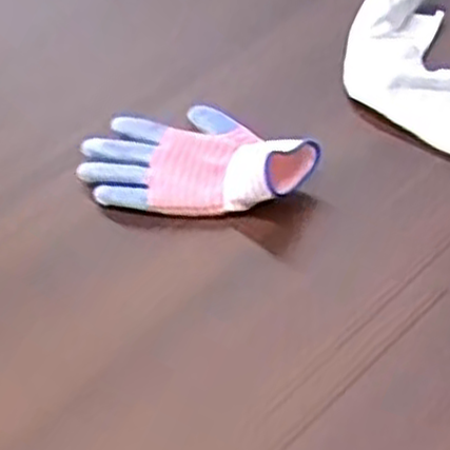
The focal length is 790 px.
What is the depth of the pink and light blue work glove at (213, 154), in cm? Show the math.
Edge pixels: (82, 162), (318, 160)
Real size ≈ 18.9 cm
Size in the image = sqrt((318 - 82)^2 + (162 - 160)^2) = 236 px
Distance from the camera = focal length * real size / size in the image = 790 * 18.9 / 236 = 63.3 cm
